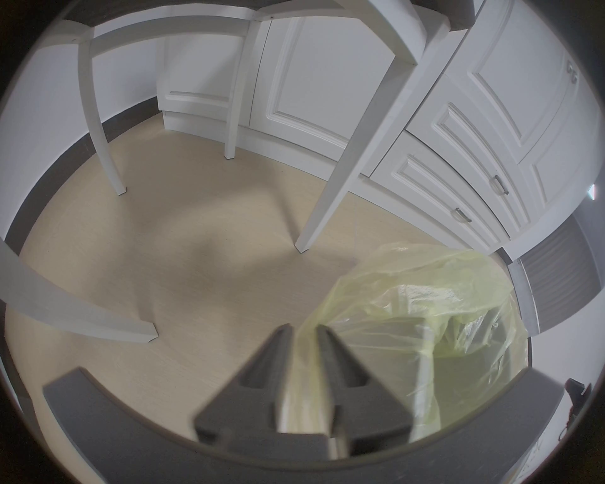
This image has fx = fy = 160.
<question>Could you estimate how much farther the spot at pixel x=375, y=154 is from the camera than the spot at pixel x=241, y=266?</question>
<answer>Approx. 117 millimetres.</answer>
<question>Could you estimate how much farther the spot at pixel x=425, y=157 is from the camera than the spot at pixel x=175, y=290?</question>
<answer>Approx. 132 millimetres.</answer>
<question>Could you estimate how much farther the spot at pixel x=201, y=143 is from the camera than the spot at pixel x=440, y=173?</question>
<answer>Approx. 76 millimetres.</answer>
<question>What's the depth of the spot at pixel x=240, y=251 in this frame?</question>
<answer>Approx. 309 millimetres.</answer>
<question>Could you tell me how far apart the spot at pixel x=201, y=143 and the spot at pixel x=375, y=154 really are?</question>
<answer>Approx. 567 millimetres.</answer>
